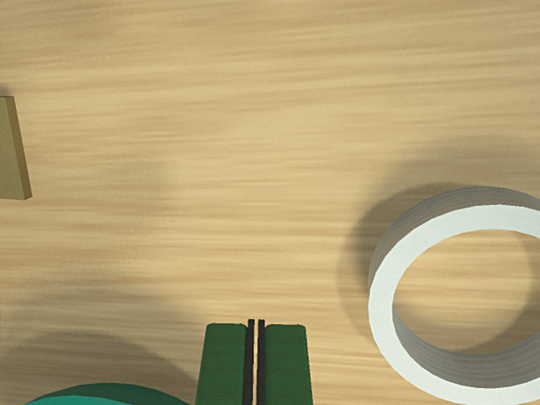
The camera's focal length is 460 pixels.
Aim at the roll of tape @ x=423, y=358 image vertical direction = down
the roll of tape @ x=423, y=358 sideways distance from gripper = right by 0.075 m
Euclidean distance to the spot at x=315, y=295 from fingertips = 0.129 m
fingertips → the spot at x=206, y=197 = 0.128 m
the roll of tape @ x=423, y=358 depth along approach from the fingertips = 0.071 m
